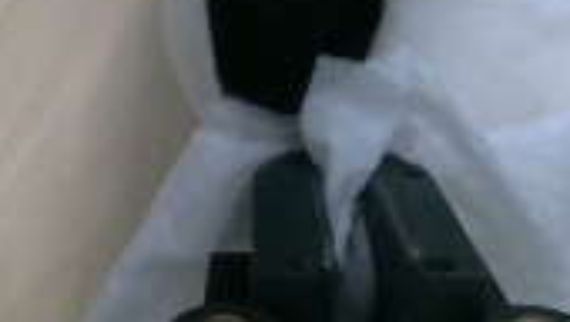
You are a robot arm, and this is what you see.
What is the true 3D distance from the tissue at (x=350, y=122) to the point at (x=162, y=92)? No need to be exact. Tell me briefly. approx 13 cm
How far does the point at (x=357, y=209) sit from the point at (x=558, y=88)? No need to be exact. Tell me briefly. Around 4 cm.
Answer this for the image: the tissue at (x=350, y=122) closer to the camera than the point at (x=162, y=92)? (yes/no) yes
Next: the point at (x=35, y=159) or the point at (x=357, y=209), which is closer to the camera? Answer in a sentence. The nearer one is the point at (x=357, y=209).
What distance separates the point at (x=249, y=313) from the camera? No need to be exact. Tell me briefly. 7 cm.
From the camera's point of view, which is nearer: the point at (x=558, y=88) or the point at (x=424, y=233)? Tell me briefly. the point at (x=424, y=233)
